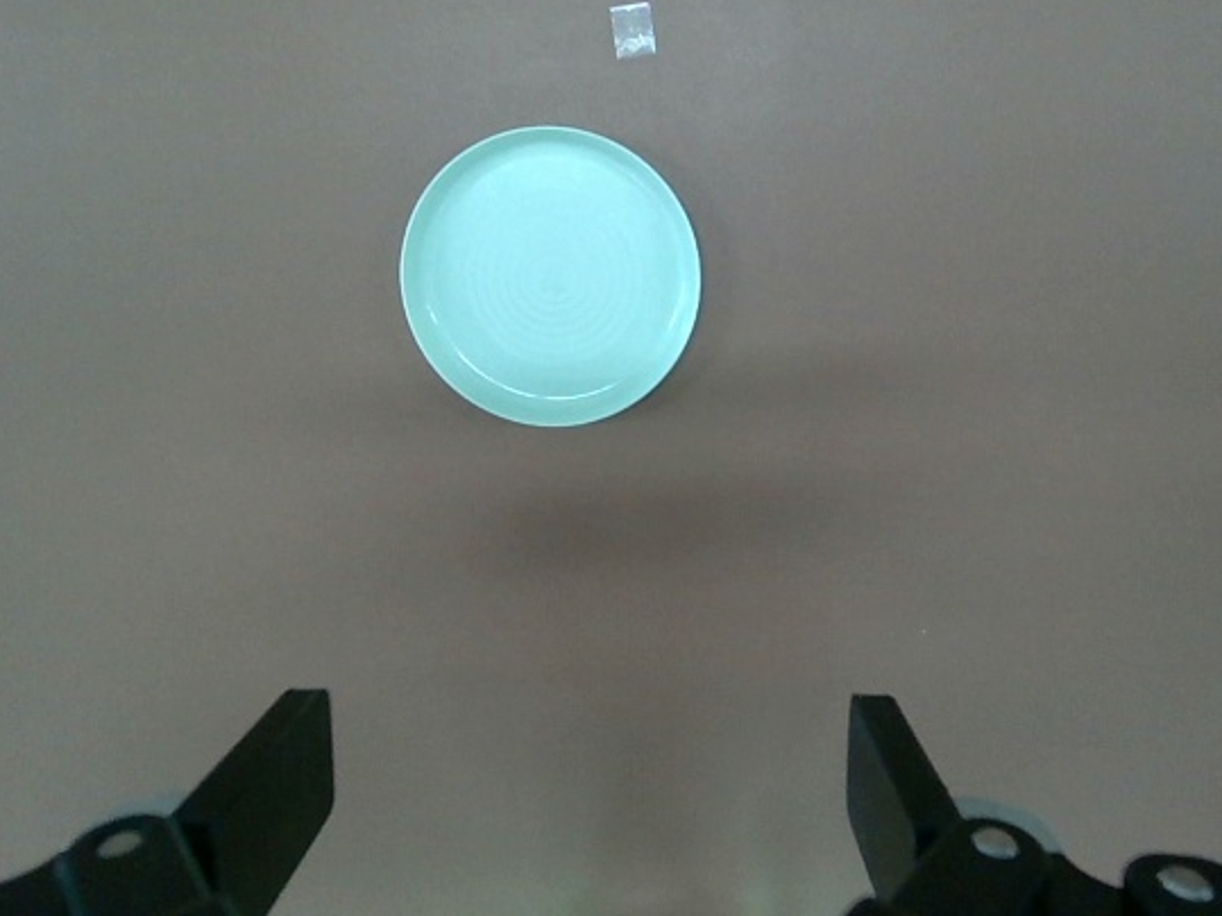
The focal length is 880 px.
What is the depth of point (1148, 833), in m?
0.64
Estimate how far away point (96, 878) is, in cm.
9.8
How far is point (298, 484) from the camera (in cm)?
58.2
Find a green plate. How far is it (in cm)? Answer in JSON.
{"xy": [547, 257], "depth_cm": 54.7}
